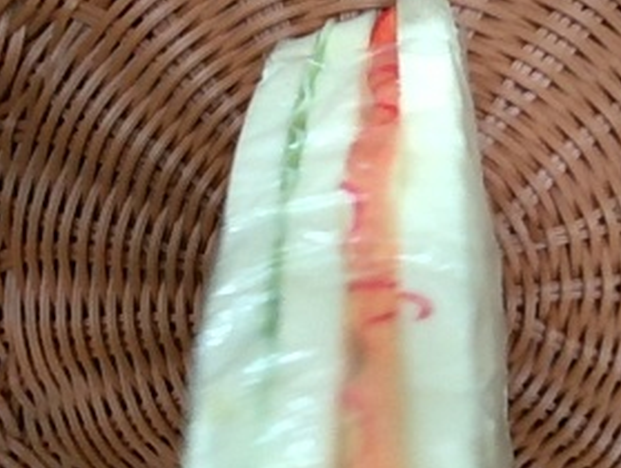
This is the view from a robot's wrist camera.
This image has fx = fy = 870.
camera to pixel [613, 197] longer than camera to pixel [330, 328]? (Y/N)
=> Y
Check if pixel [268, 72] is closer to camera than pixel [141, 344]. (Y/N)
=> Y
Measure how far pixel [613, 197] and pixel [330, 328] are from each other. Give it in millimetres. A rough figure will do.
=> 108
